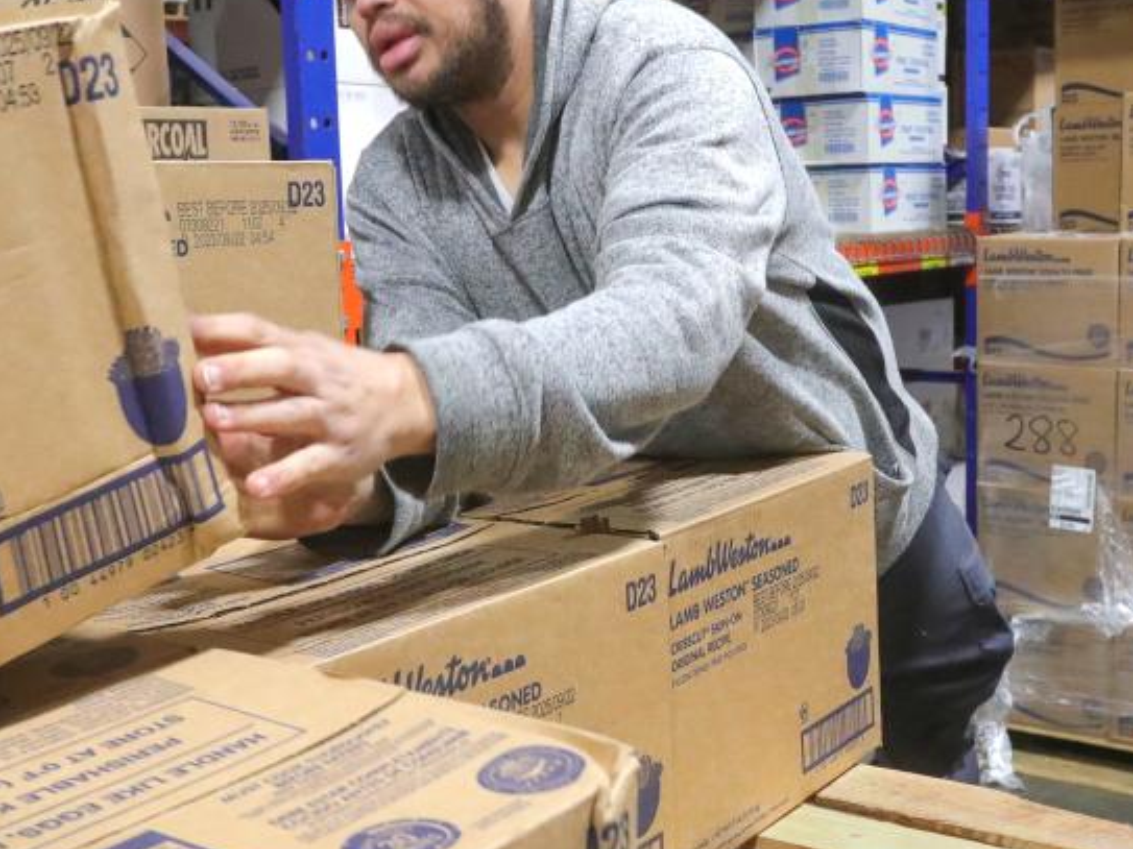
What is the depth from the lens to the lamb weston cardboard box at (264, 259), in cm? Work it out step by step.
Edge pixels: (173, 247), (348, 247)
Physical size across the line of sight ≈ 25.2 cm
Size in the image = 348 - 173 = 175 px
Focal length ≈ 1510 px
Distance from the camera = focal length * physical size / size in the image = 1510 * 25.2 / 175 = 217.4 cm
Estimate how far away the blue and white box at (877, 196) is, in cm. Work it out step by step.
Edge pixels: (821, 202), (947, 198)
Physical size across the line of sight ≈ 35.3 cm
Size in the image = sqrt((947 - 821)^2 + (202 - 198)^2) = 126 px
Distance from the camera = focal length * physical size / size in the image = 1510 * 35.3 / 126 = 423.0 cm
